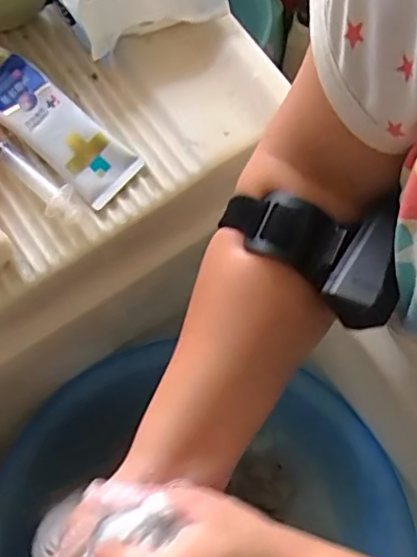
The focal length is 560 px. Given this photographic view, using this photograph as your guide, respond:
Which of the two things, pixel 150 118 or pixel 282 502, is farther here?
pixel 282 502

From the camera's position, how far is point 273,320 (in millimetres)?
298

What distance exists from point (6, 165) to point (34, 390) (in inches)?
7.39

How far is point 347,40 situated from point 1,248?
0.25 metres

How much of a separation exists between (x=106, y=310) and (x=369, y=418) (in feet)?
0.81

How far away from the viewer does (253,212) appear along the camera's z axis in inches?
12.50

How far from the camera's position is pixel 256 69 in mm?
430

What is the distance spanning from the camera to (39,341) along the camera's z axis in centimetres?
42.8

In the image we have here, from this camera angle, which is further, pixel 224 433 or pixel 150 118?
pixel 150 118

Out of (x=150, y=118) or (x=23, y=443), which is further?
(x=23, y=443)

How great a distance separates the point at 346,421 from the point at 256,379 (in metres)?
0.22

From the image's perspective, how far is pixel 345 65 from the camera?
26.3 cm

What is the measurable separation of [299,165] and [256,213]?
34 mm

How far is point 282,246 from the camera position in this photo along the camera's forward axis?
11.97 inches

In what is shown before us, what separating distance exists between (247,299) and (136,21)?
0.24 m

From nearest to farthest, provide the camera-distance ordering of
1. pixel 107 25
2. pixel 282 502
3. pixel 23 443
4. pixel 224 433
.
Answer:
pixel 224 433
pixel 107 25
pixel 23 443
pixel 282 502

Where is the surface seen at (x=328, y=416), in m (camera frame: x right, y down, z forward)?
(0.107, 0.125, 0.481)

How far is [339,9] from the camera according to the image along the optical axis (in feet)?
0.86

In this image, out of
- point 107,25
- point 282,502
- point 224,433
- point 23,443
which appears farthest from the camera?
point 282,502

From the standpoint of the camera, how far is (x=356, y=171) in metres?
0.30

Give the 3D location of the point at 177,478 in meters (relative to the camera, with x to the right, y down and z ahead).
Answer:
(-0.017, 0.110, 0.292)

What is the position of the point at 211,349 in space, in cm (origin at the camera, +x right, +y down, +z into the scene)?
(0.2, 4.0, 29.8)

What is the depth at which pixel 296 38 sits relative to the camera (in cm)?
149.4
